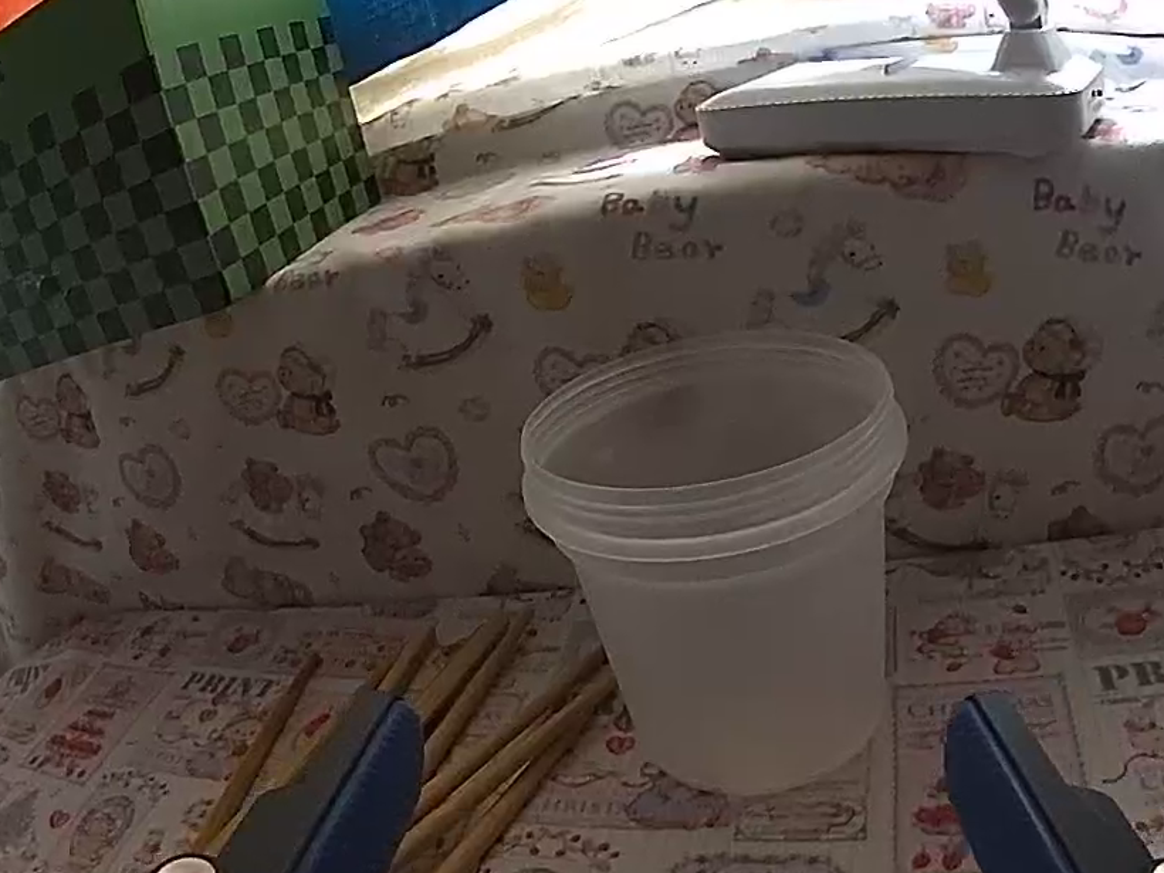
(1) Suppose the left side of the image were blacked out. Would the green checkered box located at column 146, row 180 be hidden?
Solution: yes
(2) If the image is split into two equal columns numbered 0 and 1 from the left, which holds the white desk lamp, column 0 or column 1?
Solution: column 1
